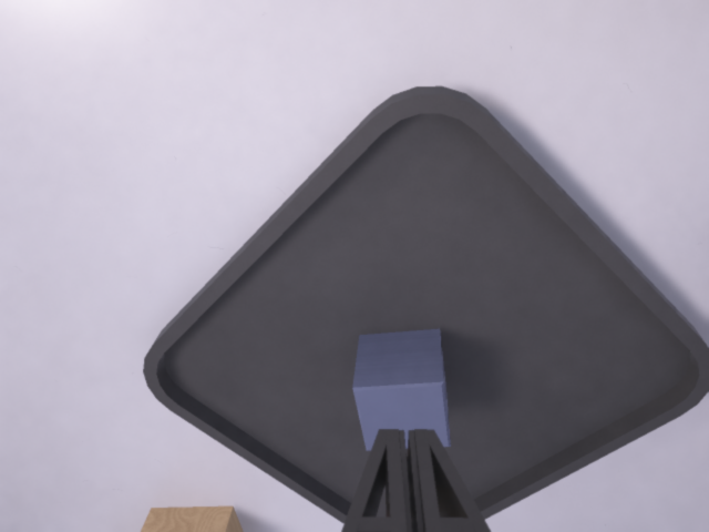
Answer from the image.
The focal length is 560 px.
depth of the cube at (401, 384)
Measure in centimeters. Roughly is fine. Around 27cm.
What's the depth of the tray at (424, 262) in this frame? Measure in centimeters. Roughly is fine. Around 29cm.
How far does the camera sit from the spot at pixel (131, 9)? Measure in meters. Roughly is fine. Around 0.24m.
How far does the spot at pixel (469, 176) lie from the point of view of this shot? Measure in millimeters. Around 261mm.
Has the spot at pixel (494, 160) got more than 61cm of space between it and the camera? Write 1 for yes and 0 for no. 0
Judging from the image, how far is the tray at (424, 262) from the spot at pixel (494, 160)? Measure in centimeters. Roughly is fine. Around 6cm.
